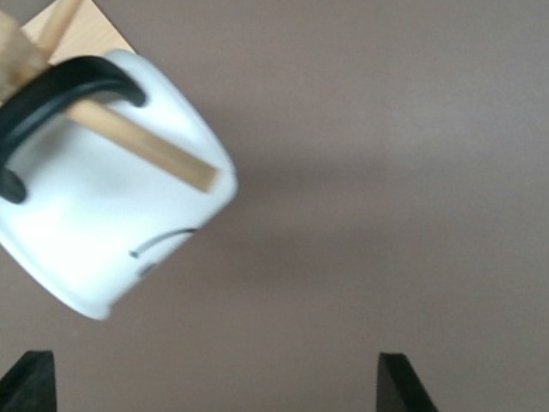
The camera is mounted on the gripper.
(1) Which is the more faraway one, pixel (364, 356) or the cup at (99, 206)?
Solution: Pixel (364, 356)
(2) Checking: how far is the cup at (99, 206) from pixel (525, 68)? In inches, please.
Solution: 21.2 in
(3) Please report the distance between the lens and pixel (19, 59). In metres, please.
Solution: 0.175 m
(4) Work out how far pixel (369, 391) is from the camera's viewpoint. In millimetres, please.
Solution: 580 mm
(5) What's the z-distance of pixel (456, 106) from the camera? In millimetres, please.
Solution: 577 mm
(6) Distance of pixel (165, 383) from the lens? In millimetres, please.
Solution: 523 mm
